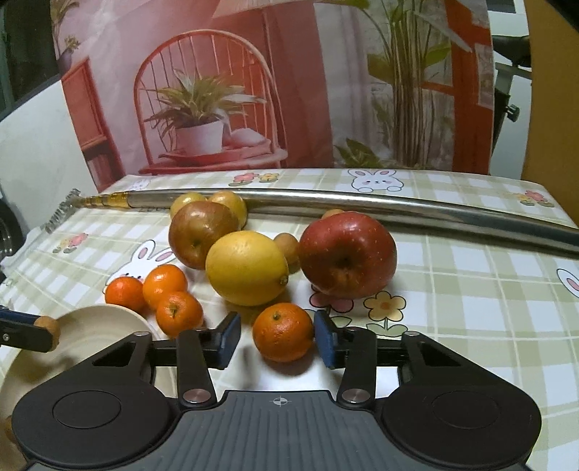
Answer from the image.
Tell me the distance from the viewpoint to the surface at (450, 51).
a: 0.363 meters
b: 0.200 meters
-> a: 0.363 meters
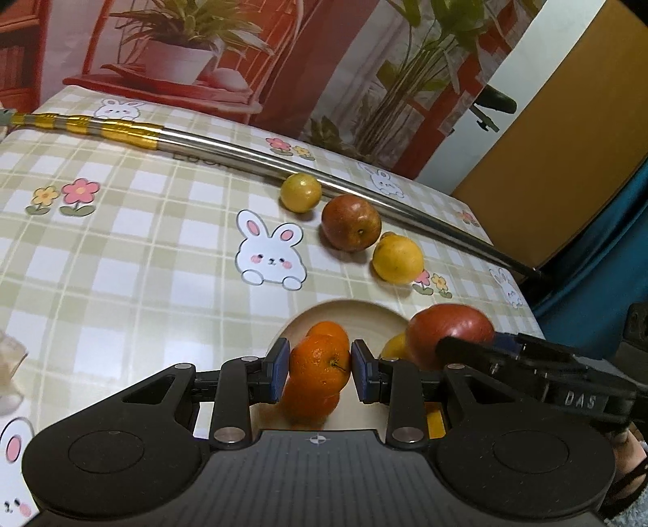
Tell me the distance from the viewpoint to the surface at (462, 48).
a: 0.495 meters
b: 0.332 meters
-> a: 0.495 meters
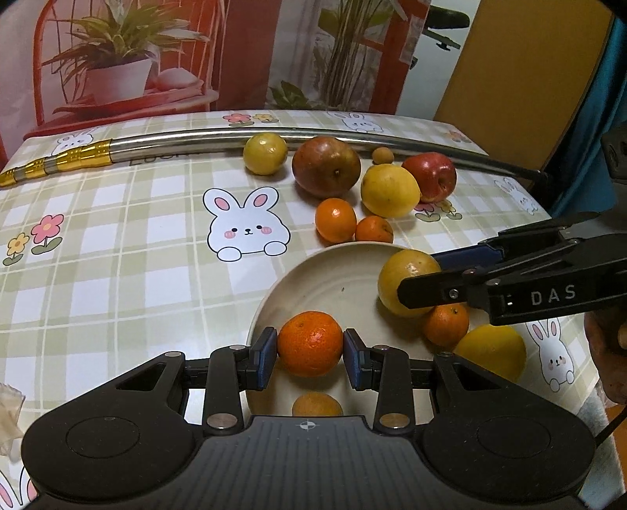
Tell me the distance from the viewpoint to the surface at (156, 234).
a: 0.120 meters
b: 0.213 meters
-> b: 0.213 meters
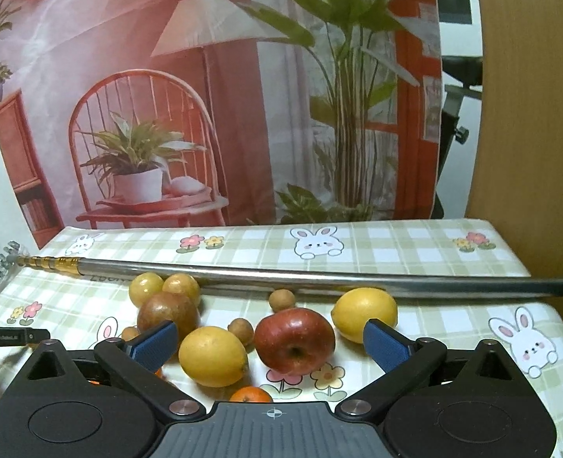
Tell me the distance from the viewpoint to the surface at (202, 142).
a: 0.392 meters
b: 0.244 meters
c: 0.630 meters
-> c: 0.630 meters
